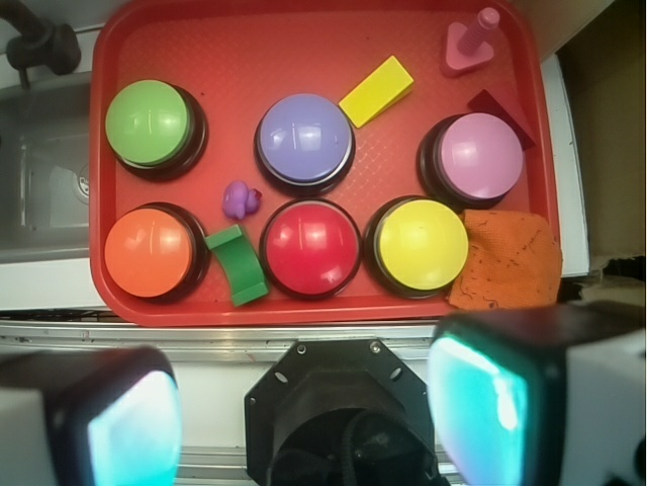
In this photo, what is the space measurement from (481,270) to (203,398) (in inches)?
10.07

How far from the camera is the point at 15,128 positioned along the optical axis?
0.30 m

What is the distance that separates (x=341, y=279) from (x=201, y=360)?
139 mm

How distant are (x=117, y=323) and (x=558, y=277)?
0.37 metres

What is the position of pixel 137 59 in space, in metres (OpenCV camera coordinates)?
(-0.160, -0.178, 0.301)

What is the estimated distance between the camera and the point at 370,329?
0.28 m

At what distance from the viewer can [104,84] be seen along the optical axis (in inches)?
11.39

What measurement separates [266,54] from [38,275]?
0.29m

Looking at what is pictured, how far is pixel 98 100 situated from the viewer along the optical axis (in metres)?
0.29

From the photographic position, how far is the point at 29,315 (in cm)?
28.8

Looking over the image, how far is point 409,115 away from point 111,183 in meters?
0.28

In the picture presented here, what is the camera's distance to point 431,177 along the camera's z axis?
281mm

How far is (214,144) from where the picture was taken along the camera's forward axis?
0.30m

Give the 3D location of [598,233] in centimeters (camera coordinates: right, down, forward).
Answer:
(28.1, -1.4, 29.8)

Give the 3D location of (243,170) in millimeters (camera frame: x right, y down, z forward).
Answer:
(-57, -68, 295)

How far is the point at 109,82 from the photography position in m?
0.29

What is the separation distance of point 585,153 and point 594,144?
0.01 metres

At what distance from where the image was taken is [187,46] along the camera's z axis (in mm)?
302
